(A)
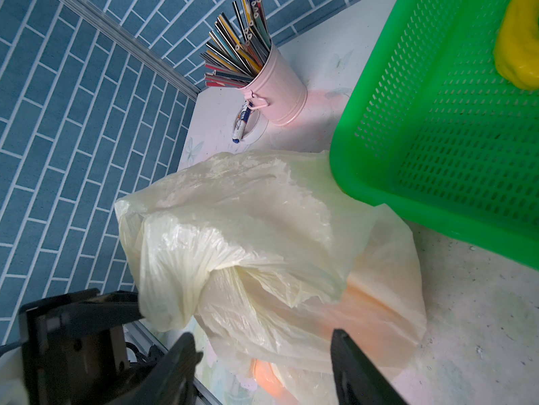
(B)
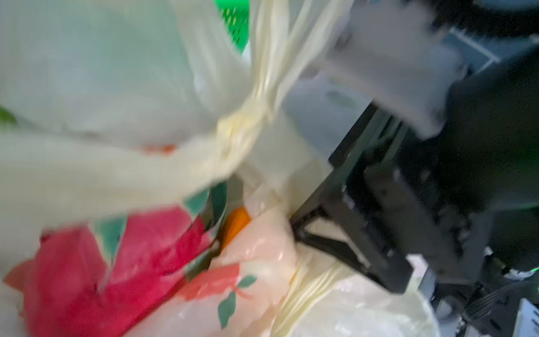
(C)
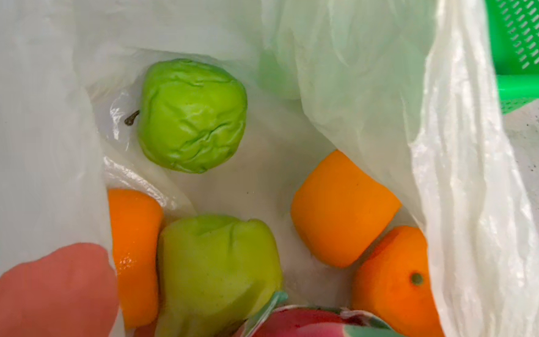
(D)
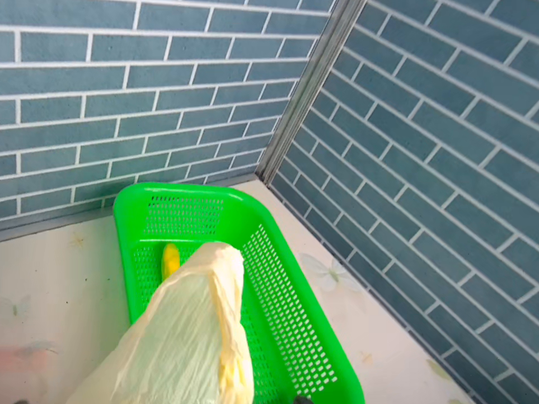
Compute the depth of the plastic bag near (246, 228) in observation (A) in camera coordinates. About 15.8 cm.
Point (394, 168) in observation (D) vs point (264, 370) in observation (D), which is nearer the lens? Point (264, 370) in observation (D).
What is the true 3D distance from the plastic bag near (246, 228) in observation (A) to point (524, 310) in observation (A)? About 25.8 cm.
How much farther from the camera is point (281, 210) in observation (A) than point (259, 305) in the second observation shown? 3.4 cm.
